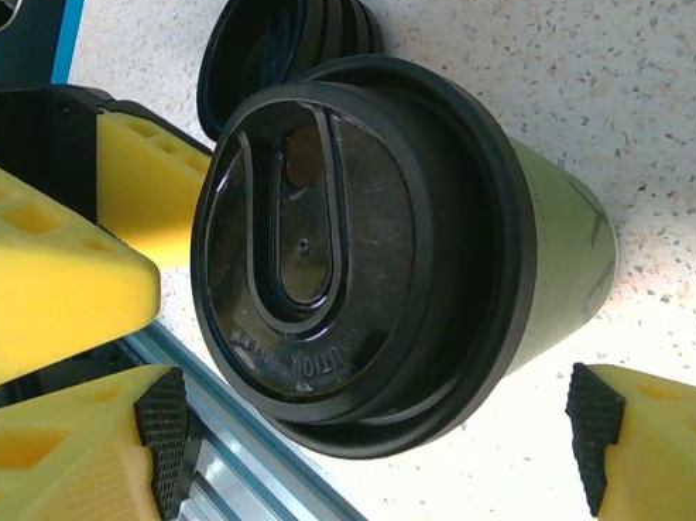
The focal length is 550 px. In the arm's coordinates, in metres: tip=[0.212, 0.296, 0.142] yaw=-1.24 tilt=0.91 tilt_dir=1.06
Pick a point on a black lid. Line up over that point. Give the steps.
Black lid: at (314, 23)
Going straight down, the gripper lands at: (423, 381)
Offset right in the picture ≈ -0.091 m
Offset up in the picture ≈ 0.122 m
Picture right, in the arm's axes = (cos(yaw), sin(yaw)) = (cos(-1.24), sin(-1.24)) = (0.325, -0.946)
Picture up, in the arm's axes = (-sin(yaw), cos(yaw)) = (0.946, 0.325)
Move = offset right * picture right + offset up * picture up = -0.091 * (0.325, -0.946) + 0.122 * (0.946, 0.325) = (0.086, 0.126) m
Target = tip + move = (0.212, 0.296) + (0.086, 0.126) = (0.298, 0.422) m
Length of the move = sqrt(0.086^2 + 0.126^2) = 0.153 m
Lined up before the move (within 0.02 m)? 0.153 >= 0.02, so no
